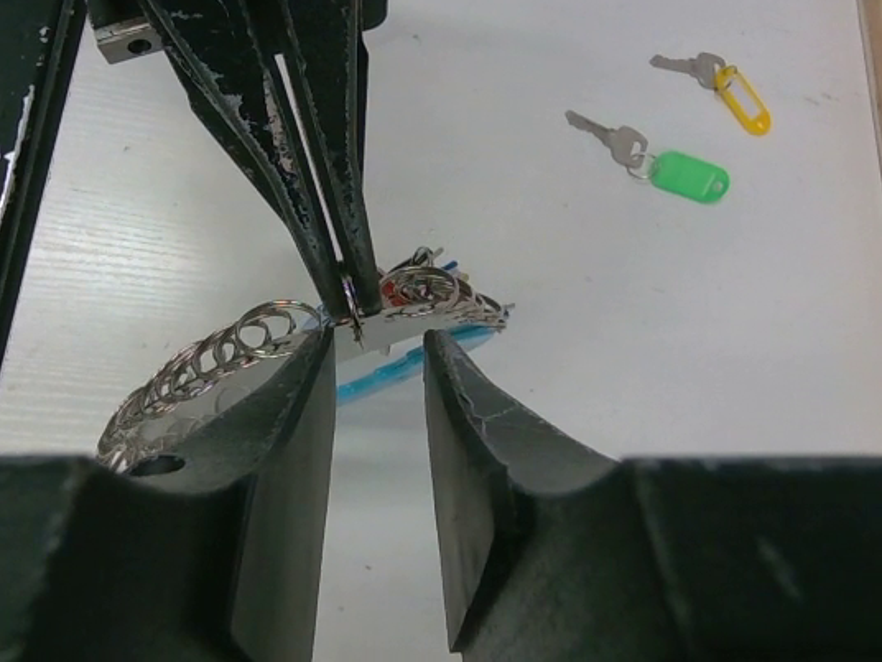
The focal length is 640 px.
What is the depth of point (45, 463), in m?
0.034
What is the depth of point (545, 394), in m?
0.327
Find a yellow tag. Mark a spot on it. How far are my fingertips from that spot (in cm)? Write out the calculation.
Where the fingertips would meet: at (380, 341), depth ~ 14.9 cm
Yellow tag: at (741, 97), depth ~ 40.0 cm
Forward = object depth - fingertip depth = 40.0 - 14.9 = 25.1 cm
Right of the fingertips ~ 22.4 cm
Down from the fingertips ~ -12.4 cm
Distance = sqrt(forward**2 + right**2 + down**2) = sqrt(25.1**2 + 22.4**2 + (-12.4)**2) = 35.9 cm
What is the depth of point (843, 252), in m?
0.388
